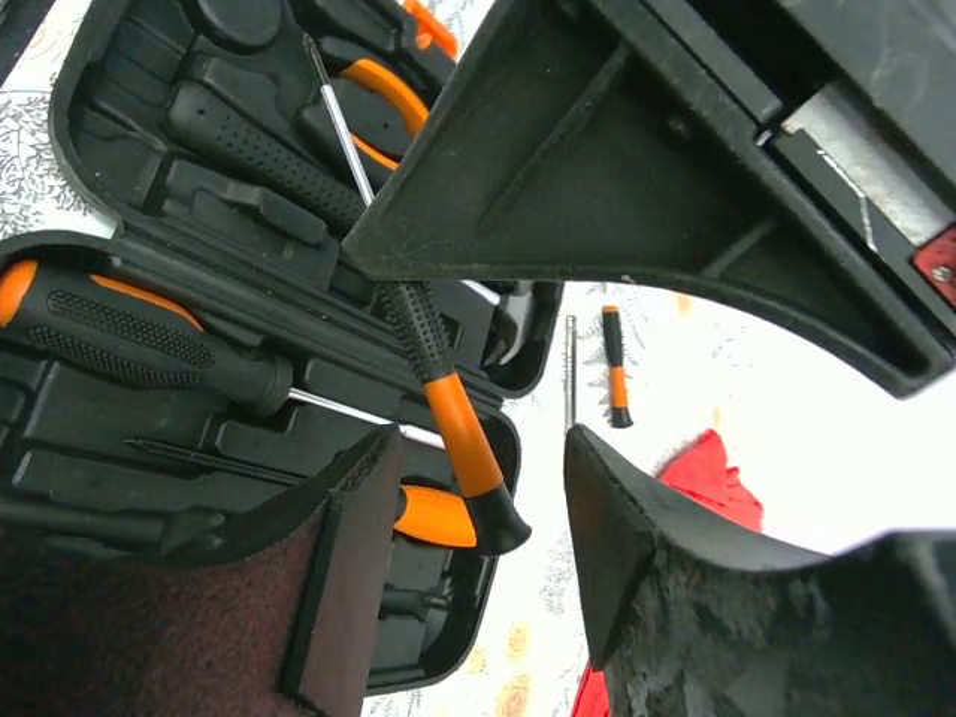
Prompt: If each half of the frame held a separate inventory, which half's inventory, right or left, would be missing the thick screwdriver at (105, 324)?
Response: right

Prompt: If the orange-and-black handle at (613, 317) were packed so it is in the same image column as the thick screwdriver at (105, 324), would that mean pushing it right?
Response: no

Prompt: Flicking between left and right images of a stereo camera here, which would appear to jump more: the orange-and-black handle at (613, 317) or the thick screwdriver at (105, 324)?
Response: the thick screwdriver

